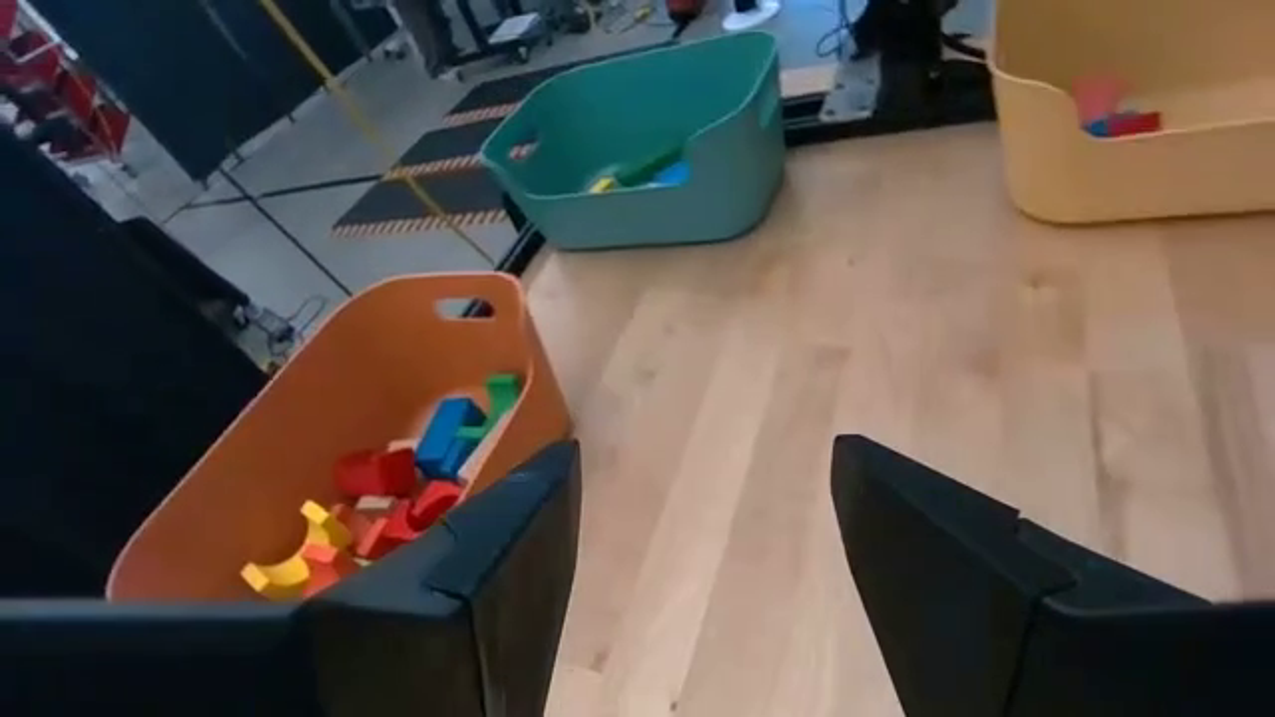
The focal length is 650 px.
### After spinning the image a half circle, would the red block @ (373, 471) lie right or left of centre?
right

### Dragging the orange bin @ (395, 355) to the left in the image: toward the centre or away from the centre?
away from the centre

